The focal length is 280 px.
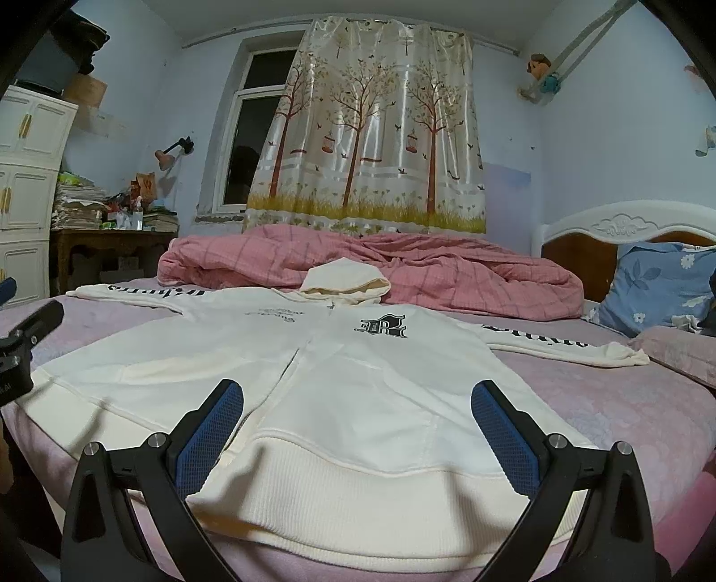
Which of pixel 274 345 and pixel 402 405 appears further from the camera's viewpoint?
pixel 274 345

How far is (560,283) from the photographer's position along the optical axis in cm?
82.2

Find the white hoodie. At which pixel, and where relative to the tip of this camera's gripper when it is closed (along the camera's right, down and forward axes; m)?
(349,372), offset (-0.009, 0.038, 0.158)

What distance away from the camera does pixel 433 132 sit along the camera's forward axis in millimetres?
1333

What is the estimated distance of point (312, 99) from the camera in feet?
3.988

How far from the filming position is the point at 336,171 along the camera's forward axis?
4.732 ft

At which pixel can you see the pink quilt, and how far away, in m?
(403, 273), 0.867 m

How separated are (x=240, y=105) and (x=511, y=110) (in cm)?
194.4

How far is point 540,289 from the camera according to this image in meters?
0.825

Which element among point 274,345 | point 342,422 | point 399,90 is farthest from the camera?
point 399,90

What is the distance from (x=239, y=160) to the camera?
162.4 centimetres

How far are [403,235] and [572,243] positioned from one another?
932 mm

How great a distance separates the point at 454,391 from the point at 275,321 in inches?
14.52

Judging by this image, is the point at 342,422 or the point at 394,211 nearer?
the point at 342,422

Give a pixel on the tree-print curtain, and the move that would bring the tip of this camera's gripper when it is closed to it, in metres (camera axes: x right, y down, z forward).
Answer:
(372, 134), offset (0.080, -0.957, 1.194)

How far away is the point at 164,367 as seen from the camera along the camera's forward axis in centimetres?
23.4

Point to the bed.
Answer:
(604, 403)

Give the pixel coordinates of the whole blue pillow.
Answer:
[658, 287]

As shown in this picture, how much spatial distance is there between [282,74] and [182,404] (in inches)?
90.17

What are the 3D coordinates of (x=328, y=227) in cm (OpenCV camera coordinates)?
(-16.0, -40.6, 147.1)

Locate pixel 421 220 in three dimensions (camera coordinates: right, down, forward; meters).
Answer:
(0.345, -0.441, 1.417)

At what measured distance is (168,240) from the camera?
4.691 ft
